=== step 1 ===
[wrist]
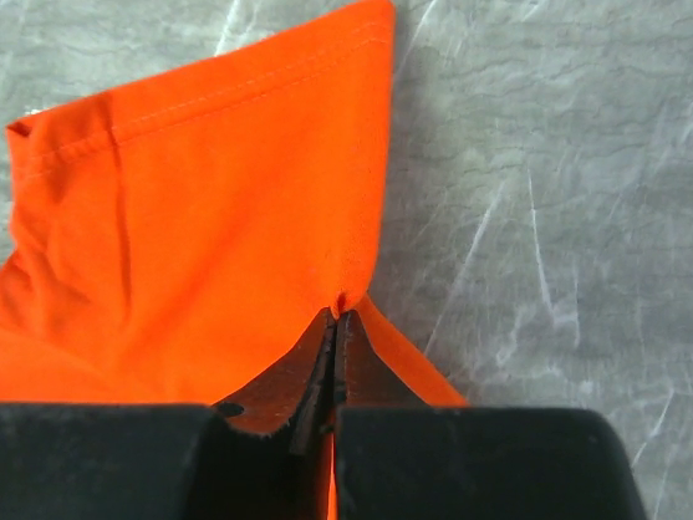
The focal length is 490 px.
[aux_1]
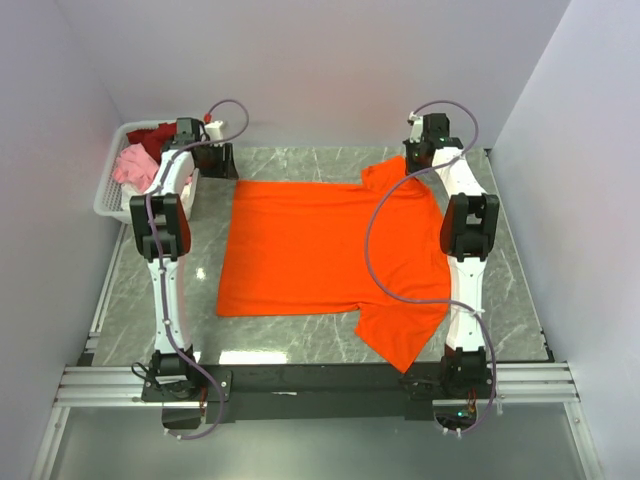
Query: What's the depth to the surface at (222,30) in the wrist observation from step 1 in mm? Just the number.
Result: 172
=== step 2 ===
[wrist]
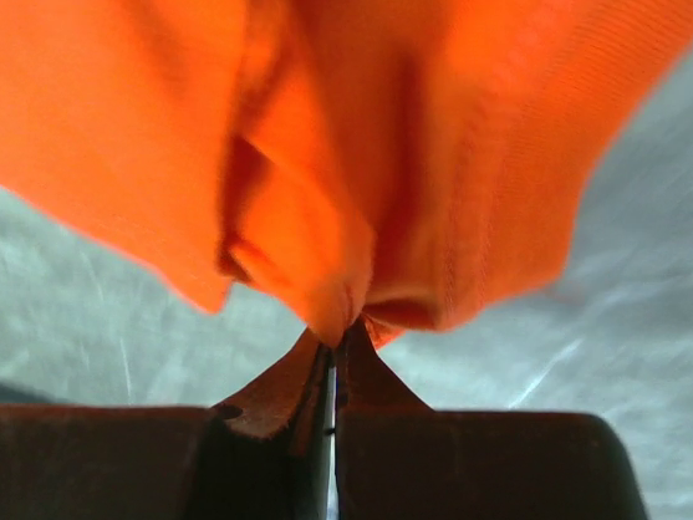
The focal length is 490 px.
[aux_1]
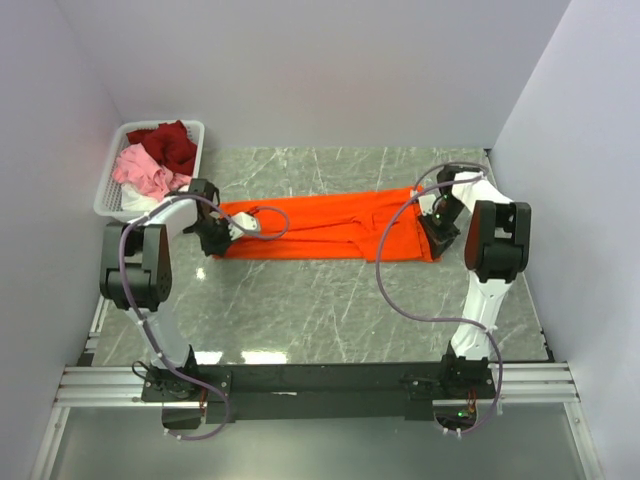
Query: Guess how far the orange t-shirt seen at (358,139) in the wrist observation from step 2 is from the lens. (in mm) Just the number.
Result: 105
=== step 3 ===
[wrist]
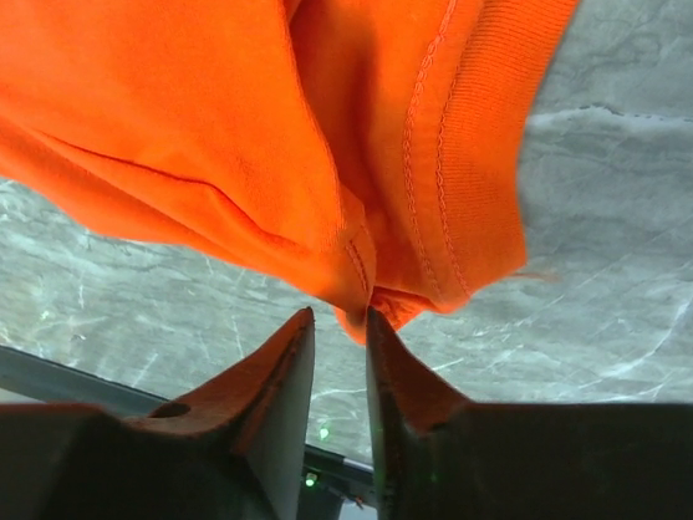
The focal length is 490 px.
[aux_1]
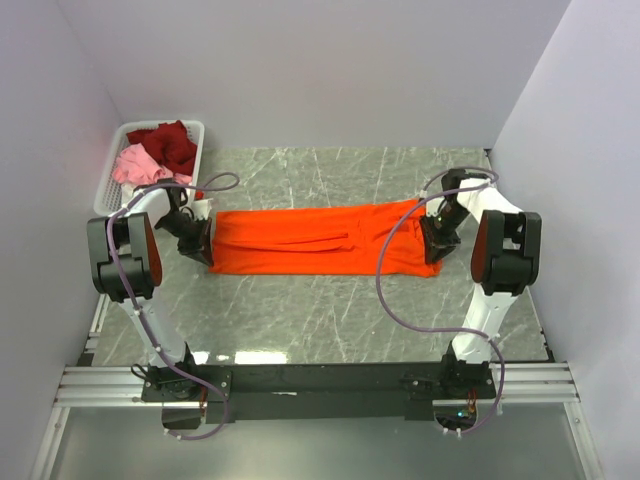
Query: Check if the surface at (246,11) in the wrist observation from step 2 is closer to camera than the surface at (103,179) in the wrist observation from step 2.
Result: Yes
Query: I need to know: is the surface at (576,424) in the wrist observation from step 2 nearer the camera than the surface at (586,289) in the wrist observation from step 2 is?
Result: Yes
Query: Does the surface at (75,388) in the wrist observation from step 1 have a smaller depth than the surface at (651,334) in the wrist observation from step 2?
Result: No
